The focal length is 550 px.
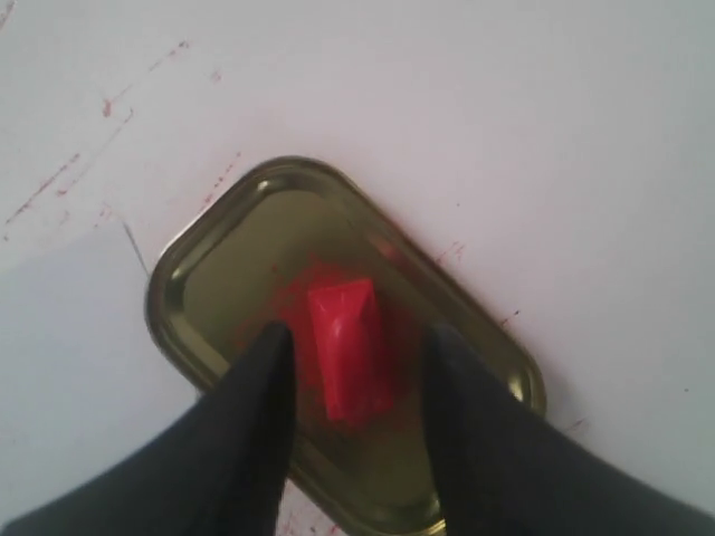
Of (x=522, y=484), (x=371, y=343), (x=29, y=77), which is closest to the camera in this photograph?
(x=522, y=484)

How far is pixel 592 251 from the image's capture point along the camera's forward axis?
196 mm

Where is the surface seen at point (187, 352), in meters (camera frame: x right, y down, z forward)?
(-0.057, 0.036, 0.186)

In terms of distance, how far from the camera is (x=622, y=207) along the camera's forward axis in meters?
0.197

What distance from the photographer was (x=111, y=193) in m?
0.192

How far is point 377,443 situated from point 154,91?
145mm

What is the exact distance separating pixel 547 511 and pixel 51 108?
199mm

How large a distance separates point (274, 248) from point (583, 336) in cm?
11.2

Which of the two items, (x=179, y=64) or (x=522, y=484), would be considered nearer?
(x=522, y=484)

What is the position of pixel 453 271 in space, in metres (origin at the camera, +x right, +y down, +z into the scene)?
(0.034, 0.009, 0.193)

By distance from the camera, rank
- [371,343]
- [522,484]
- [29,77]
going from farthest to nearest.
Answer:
[29,77] > [371,343] > [522,484]

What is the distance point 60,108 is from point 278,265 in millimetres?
93

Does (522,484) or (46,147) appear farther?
(46,147)

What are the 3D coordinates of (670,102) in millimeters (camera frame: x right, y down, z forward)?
(113, -51, 200)

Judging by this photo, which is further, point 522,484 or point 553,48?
point 553,48

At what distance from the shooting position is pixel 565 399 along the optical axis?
0.192m

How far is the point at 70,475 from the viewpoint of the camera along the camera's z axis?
0.186m

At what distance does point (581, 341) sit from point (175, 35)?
0.586 ft

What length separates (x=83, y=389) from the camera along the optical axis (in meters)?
0.188

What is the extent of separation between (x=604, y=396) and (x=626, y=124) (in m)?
0.097

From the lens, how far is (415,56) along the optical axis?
0.653 feet

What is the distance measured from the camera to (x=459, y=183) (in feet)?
0.644

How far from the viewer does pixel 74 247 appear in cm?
19.0
